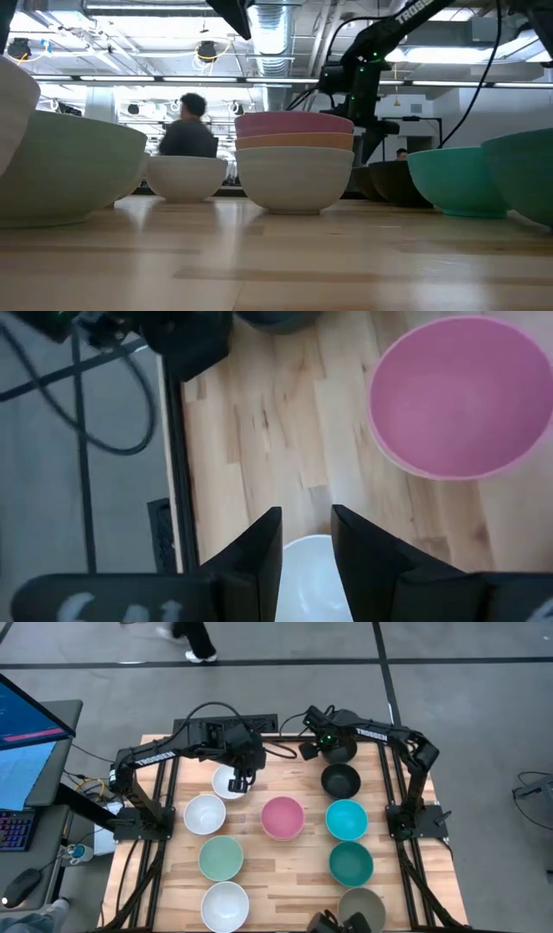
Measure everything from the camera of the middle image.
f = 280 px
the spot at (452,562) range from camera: 33.5 centimetres
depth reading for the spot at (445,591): 4.3 centimetres
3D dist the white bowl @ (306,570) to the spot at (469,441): 24.1 centimetres
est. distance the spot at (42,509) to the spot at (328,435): 224.5 centimetres
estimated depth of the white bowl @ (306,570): 36.7 centimetres
